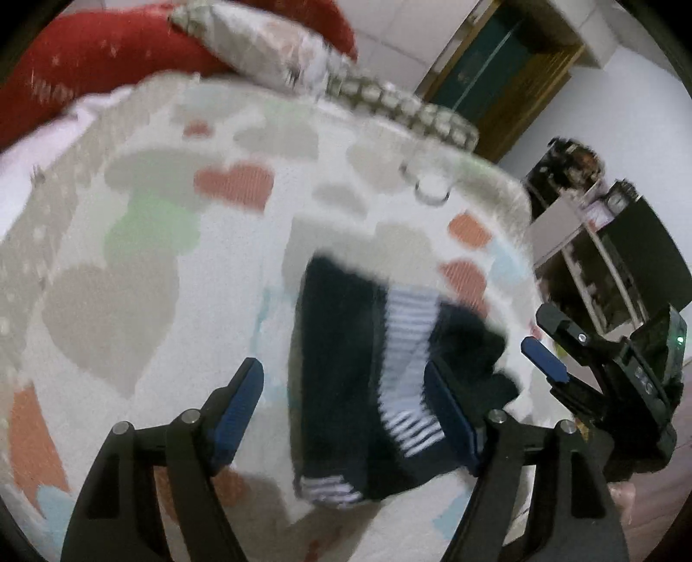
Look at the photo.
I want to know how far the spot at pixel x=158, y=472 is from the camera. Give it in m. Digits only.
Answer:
0.10
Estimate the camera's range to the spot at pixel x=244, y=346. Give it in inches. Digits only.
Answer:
7
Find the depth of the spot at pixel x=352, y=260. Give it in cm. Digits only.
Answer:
25
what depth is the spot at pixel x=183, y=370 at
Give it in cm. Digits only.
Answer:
15
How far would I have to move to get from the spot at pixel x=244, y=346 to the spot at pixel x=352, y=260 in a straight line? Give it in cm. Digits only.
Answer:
13
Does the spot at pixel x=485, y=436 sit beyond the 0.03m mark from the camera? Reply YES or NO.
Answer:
YES
